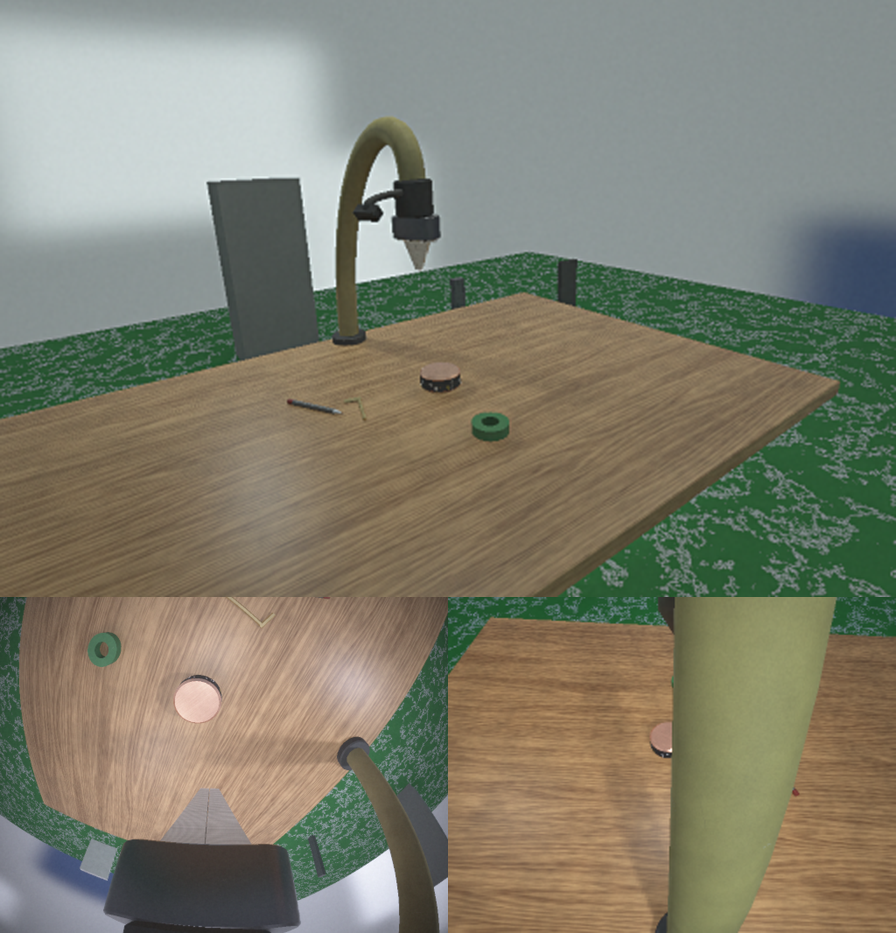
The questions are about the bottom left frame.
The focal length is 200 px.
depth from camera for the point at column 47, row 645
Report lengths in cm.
25.8

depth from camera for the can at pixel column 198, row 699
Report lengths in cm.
32.7

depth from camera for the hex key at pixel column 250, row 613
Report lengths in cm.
25.9

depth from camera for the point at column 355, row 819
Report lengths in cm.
215.2

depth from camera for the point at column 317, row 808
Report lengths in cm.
196.8

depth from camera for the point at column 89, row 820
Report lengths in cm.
62.6

